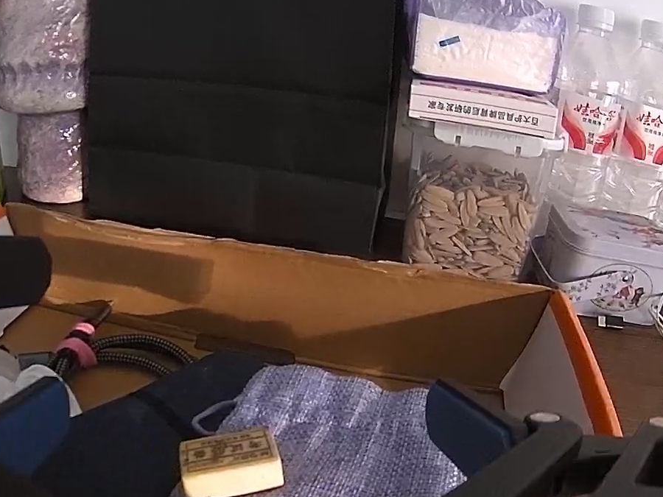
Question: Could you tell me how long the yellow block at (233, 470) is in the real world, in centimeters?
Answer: about 3 cm

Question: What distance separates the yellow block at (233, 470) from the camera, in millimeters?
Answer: about 160 mm

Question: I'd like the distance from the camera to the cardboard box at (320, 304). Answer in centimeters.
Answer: about 29 cm

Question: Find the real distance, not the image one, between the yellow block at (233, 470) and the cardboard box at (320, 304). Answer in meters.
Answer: about 0.14 m

